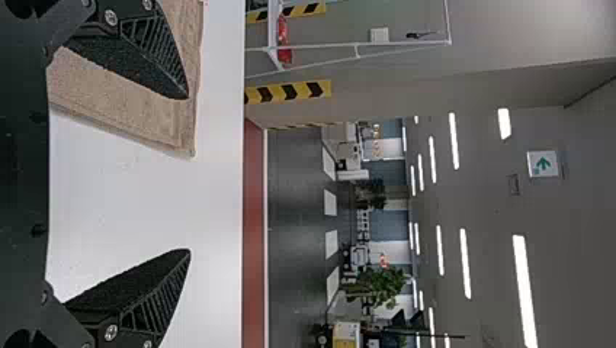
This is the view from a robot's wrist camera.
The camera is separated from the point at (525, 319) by 3.51 meters.
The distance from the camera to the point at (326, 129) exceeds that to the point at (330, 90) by 4.87 meters.
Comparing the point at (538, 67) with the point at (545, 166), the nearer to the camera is the point at (538, 67).
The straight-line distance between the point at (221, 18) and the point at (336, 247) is 7.94 meters.
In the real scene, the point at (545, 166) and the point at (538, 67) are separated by 1.13 meters, point to point.
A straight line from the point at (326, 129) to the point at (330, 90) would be 4.89 meters long.
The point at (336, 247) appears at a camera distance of 8.18 meters.
